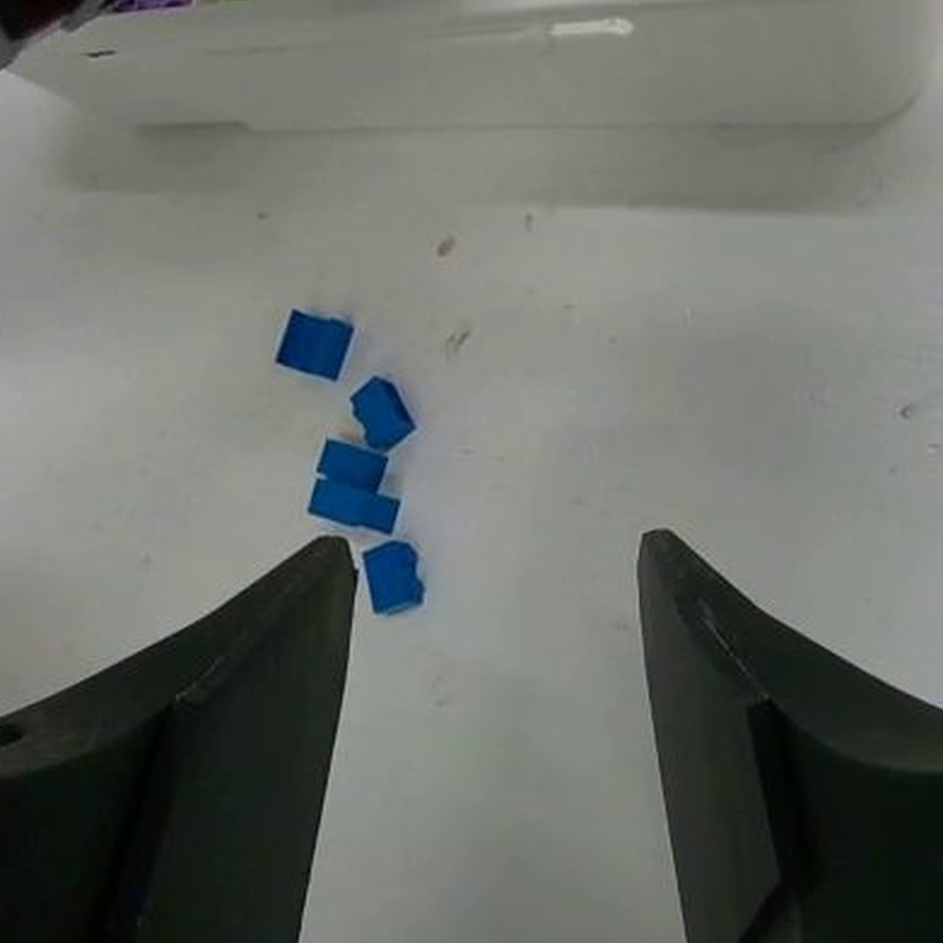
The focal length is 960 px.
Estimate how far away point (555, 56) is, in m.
0.199
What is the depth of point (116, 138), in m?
0.329
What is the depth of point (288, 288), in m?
0.275
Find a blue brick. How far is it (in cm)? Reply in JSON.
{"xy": [396, 592], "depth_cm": 22.9}
